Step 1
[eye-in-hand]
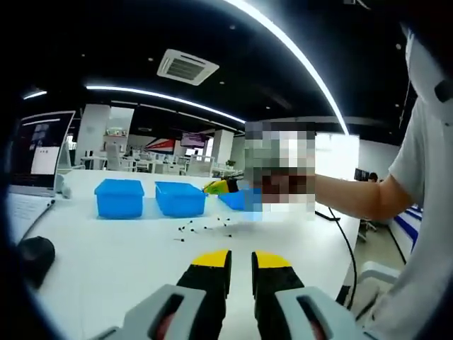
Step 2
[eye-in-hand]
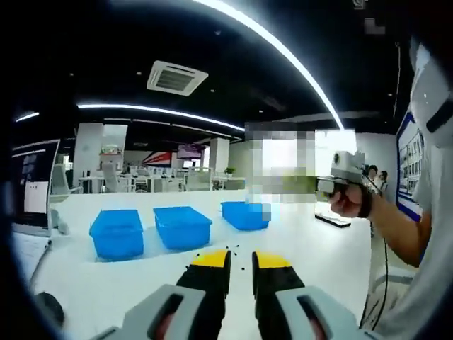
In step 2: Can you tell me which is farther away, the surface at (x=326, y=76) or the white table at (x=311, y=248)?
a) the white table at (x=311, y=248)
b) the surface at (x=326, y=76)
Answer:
b
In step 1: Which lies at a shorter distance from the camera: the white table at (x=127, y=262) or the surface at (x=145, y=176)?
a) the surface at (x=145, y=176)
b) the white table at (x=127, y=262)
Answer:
b
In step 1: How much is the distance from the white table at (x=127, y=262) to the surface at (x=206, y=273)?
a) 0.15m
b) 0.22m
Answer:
a
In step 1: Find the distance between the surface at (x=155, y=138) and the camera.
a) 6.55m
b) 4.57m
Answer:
b
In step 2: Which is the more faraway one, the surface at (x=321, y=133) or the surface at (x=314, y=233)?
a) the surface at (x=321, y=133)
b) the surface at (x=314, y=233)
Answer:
a
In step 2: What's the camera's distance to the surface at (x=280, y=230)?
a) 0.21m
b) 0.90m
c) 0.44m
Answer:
c
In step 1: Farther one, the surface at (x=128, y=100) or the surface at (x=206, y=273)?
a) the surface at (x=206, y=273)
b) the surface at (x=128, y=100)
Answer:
b
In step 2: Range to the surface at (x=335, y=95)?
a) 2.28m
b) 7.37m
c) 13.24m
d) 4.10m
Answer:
a
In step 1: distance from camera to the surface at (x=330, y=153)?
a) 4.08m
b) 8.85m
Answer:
a
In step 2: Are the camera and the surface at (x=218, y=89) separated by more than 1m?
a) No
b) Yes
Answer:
b
